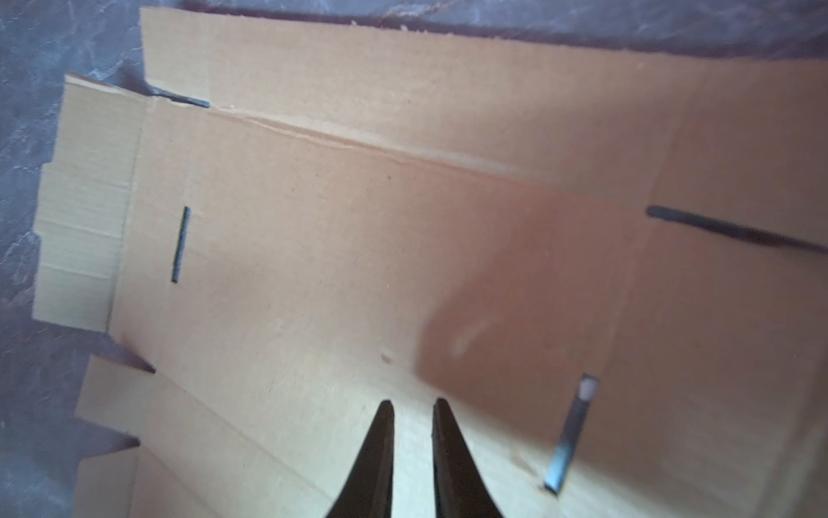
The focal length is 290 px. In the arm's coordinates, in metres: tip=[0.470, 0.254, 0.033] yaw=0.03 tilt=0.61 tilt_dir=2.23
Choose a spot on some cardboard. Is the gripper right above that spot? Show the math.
Cardboard: at (418, 186)
Going straight down, the gripper lands at: (420, 397)
Offset right in the image ≈ 0.000 m
Offset up in the image ≈ 0.073 m
Image right, in the arm's axes = (cos(yaw), sin(yaw)) = (cos(0.03), sin(0.03)) = (1.000, 0.030)
Image up, in the arm's axes = (-sin(yaw), cos(yaw)) = (-0.030, 1.000)
Move = offset right × image right + offset up × image up = 0.000 × (1.000, 0.030) + 0.073 × (-0.030, 1.000) = (-0.002, 0.073) m
Goal = tip + move = (0.470, 0.254) + (-0.002, 0.073) = (0.468, 0.327) m
Length of the move = √((-0.002)² + 0.073²) = 0.073 m
Lined up (within 0.02 m)? 0.073 ≥ 0.02, so no
